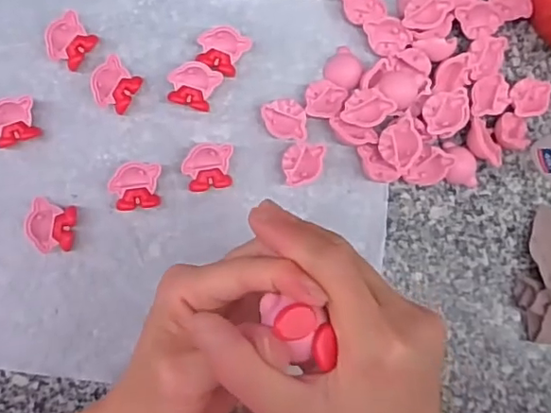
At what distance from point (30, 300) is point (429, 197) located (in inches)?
11.92

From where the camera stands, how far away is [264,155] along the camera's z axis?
414mm

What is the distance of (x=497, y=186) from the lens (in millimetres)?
443

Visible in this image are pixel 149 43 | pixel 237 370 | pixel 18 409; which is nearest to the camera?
pixel 237 370

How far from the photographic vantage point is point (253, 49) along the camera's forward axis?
0.42m

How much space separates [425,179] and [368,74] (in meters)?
0.09

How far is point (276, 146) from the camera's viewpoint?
1.361 ft

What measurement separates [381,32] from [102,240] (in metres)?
0.26

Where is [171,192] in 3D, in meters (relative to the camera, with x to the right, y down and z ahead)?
(-0.078, -0.011, 0.399)

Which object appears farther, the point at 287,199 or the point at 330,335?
the point at 287,199

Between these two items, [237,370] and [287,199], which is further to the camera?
[287,199]

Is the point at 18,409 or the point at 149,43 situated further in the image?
the point at 149,43

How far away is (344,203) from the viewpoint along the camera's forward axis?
42.2cm

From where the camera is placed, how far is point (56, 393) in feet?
1.24

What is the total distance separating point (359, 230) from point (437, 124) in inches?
3.72

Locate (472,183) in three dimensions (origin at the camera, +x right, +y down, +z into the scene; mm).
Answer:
(145, -19, 437)

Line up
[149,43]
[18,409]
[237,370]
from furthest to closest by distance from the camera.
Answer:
[149,43]
[18,409]
[237,370]

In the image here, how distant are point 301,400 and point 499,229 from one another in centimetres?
27.7

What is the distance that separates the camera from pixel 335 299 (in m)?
0.22

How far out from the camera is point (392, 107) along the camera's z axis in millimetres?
406

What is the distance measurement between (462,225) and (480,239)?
0.02 meters

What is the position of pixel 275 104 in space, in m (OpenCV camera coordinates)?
(-0.001, -0.076, 0.403)

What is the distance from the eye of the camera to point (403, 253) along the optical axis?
0.43 metres
